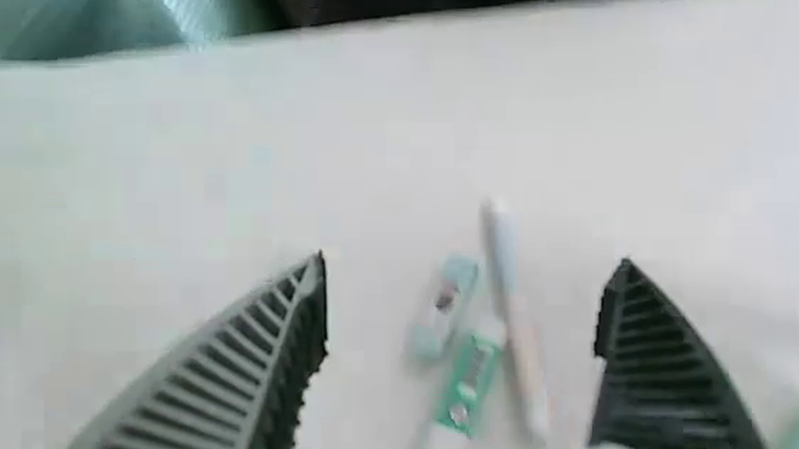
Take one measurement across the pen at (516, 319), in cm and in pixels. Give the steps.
True span ≈ 13.8 cm
Endpoints: (495, 202), (540, 443)
Span in pixels = √((540 - 495)² + (443 - 202)²) = 245 px
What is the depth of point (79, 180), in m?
0.496
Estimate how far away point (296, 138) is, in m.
0.474
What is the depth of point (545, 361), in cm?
33.2
